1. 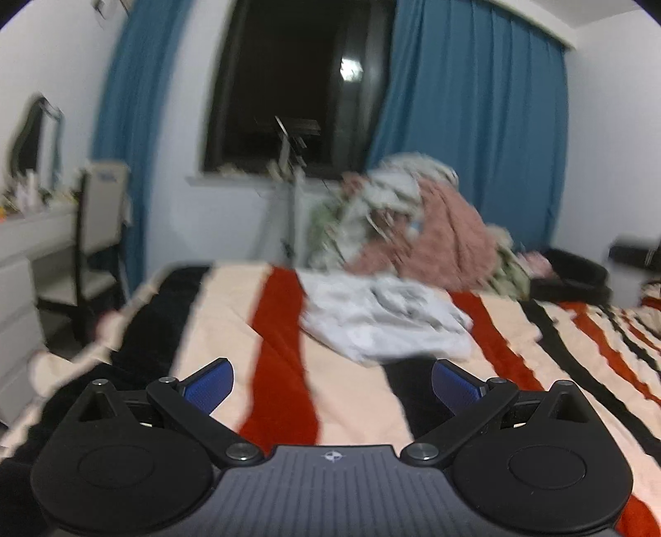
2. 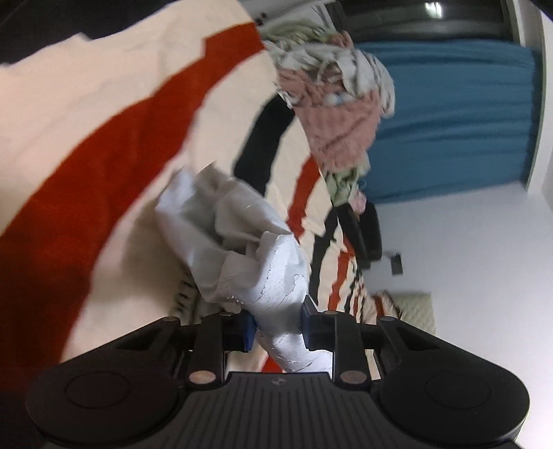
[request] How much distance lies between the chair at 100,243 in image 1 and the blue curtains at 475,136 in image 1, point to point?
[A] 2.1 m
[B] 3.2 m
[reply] [A] 2.1 m
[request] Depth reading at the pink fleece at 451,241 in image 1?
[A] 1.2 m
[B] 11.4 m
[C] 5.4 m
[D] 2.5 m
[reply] [A] 1.2 m
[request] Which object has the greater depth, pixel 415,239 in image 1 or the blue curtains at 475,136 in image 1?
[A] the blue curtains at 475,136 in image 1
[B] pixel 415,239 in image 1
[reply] [A] the blue curtains at 475,136 in image 1
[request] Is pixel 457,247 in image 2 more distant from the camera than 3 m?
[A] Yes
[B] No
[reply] [B] No
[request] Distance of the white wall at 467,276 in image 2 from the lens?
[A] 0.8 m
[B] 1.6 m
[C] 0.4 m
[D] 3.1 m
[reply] [B] 1.6 m
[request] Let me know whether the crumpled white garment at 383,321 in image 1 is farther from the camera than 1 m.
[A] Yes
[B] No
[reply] [B] No
